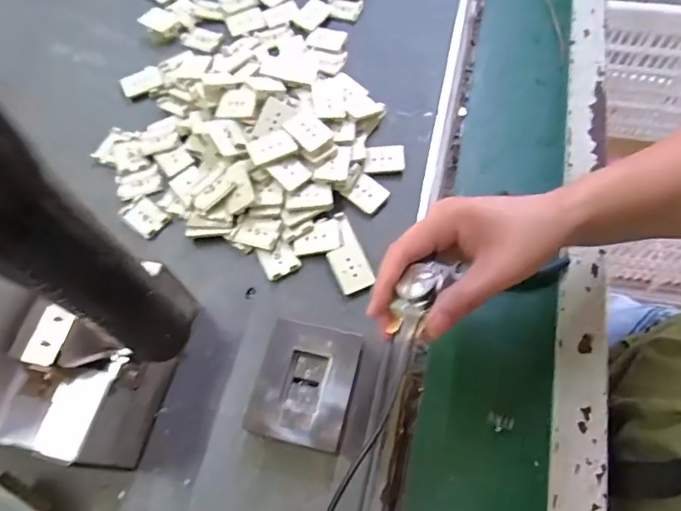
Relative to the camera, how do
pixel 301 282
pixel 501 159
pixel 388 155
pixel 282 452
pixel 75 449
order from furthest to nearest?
pixel 501 159 → pixel 388 155 → pixel 301 282 → pixel 282 452 → pixel 75 449

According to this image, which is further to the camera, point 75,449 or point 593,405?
point 593,405

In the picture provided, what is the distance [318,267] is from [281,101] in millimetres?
148

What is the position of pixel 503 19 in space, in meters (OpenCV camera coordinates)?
(0.186, -0.269, 0.557)

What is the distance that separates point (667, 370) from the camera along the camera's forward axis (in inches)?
15.28

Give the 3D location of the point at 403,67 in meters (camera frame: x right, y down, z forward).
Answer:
(0.064, -0.190, 0.498)

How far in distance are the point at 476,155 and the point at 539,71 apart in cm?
12.8

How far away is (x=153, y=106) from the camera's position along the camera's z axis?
48.1cm

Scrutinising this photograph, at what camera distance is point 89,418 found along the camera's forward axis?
286mm

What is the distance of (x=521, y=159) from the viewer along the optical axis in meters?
0.48

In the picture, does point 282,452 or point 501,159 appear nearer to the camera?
point 282,452

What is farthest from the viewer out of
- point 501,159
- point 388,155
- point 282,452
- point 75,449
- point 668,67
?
point 668,67

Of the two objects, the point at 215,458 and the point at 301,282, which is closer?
the point at 215,458

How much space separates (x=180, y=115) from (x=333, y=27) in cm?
18.3

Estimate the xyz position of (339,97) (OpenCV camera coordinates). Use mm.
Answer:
(-1, -147, 458)

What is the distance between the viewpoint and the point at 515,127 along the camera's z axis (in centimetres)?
49.6

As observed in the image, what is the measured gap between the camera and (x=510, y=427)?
0.37m

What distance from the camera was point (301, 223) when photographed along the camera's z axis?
40.8 centimetres

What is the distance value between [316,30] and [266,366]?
345mm

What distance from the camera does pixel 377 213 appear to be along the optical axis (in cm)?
41.6

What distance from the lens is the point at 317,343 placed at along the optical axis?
1.144 feet

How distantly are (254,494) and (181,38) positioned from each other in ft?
1.46

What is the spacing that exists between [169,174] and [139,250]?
7.3cm
